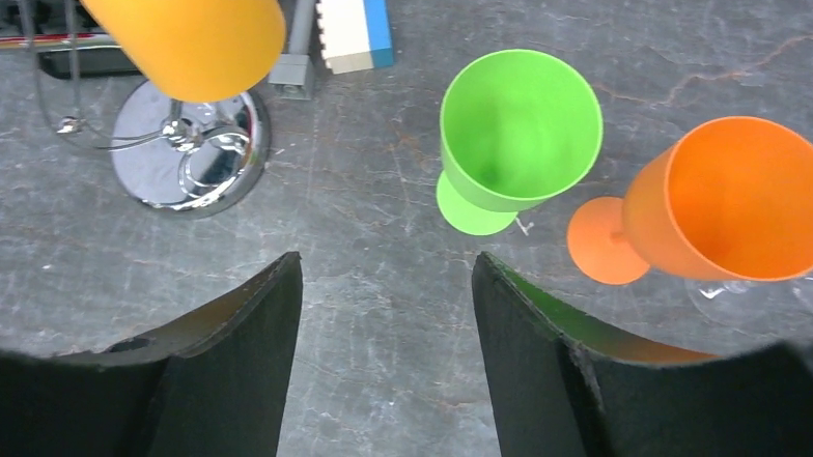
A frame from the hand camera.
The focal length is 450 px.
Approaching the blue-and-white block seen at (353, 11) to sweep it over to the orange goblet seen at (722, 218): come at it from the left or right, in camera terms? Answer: Left.
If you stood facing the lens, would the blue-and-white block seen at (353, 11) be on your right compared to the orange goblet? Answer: Yes.
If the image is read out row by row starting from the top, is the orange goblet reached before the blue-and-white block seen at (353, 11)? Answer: No.
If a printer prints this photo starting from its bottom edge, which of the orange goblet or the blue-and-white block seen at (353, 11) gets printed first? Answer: The orange goblet.
